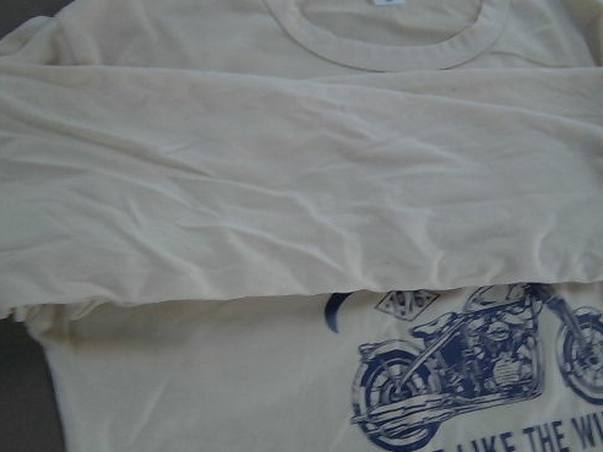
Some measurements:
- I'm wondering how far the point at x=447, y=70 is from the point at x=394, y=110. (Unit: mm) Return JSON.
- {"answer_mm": 52}
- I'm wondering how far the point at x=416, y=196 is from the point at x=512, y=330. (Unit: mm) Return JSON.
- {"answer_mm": 92}
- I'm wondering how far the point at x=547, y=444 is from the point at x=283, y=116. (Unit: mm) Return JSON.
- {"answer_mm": 225}
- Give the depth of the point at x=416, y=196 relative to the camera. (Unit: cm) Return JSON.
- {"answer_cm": 31.4}
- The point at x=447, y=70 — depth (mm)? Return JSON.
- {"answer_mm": 357}
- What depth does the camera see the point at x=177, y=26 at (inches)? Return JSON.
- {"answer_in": 12.5}
